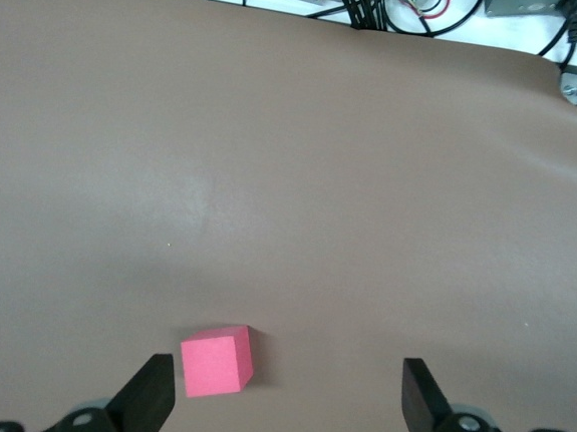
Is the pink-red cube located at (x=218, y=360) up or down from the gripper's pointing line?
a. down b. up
a
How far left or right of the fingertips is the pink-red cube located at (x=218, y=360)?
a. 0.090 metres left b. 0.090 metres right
a
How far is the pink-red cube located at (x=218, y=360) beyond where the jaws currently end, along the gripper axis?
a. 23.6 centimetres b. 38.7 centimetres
a
